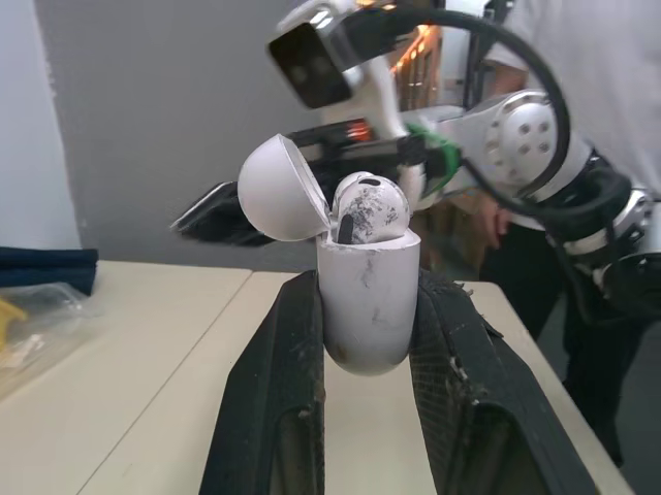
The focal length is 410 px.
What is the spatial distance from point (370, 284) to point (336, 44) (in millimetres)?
147

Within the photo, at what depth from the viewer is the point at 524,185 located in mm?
276

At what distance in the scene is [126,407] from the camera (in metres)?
0.38

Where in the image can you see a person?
(579, 62)

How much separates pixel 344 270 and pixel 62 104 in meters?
0.86

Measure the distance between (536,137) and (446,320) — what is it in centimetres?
23.1

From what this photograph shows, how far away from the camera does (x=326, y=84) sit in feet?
0.64

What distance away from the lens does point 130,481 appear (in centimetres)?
29.7

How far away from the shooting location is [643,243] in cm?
27.4

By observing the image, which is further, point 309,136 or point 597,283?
point 597,283

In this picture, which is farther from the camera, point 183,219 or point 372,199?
point 183,219

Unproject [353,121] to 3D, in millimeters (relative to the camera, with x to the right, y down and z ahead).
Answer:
(10, -68, 214)

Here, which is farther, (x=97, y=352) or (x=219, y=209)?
(x=97, y=352)

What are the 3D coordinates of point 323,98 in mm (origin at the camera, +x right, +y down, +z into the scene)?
(-6, -76, 202)

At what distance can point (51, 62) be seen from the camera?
70.3 cm

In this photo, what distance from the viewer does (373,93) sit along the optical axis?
0.678 ft

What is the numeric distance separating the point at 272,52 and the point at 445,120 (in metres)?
0.12

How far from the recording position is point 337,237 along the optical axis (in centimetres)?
8.0
